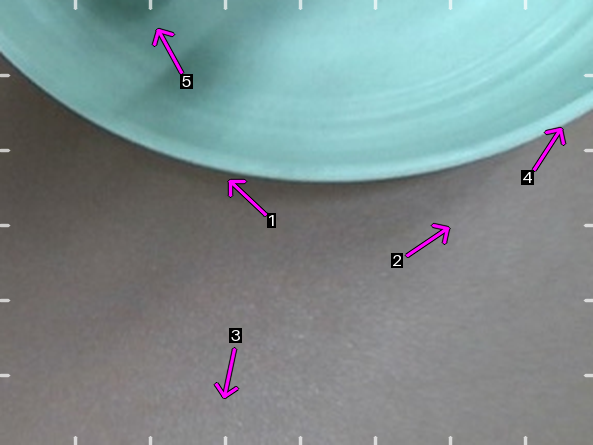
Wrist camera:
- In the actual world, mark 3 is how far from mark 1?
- About 4.9 cm.
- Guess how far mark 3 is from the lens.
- About 18.8 cm.
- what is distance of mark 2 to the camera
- About 19.1 cm.
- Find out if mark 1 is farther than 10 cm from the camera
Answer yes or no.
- Yes.
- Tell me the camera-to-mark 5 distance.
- About 18.1 cm.
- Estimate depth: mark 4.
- About 19.3 cm.
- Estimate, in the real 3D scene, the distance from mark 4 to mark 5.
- About 9.5 cm.
